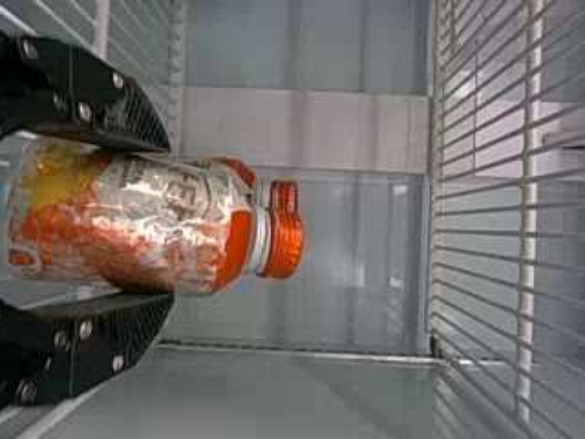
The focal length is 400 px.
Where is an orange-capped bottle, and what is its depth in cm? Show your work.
Pixel: (128, 222)
Edges: (10, 203), (302, 252)
Apparent size = √((302 − 10)² + (252 − 203)²) = 296 px
Physical size ≈ 13.0 cm
Depth = focal length × physical size / apparent size = 400 × 13.0 / 296 = 17.6 cm
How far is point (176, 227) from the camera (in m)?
0.170
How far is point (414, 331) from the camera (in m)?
0.436
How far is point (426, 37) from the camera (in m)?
0.446
